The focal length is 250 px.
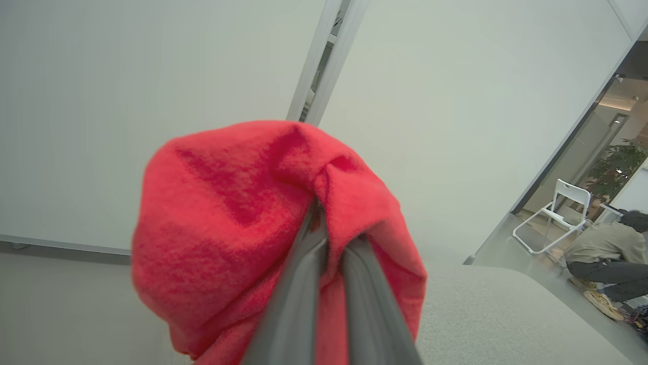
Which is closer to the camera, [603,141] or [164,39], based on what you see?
[164,39]

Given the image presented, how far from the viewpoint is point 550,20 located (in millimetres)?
678

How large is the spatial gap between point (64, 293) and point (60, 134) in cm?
36.6

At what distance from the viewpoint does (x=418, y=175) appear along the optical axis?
0.82 metres

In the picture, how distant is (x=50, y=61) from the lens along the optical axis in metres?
0.43

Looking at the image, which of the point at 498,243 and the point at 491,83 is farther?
the point at 498,243

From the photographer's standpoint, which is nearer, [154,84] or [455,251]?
[154,84]

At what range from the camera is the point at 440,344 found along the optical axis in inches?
15.01

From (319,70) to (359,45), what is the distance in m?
0.11

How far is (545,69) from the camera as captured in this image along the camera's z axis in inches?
29.83

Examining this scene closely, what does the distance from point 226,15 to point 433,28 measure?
481 mm

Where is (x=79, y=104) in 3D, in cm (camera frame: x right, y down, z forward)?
(-49.4, -15.6, 47.9)

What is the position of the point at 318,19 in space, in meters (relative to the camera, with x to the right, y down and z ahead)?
(-0.013, -0.355, 0.537)

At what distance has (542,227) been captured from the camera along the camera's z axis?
277.7 cm

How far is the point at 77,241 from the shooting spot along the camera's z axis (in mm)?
615

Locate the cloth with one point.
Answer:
(228,218)

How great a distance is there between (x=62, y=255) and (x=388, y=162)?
93.0 centimetres

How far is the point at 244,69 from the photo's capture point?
1.779 ft
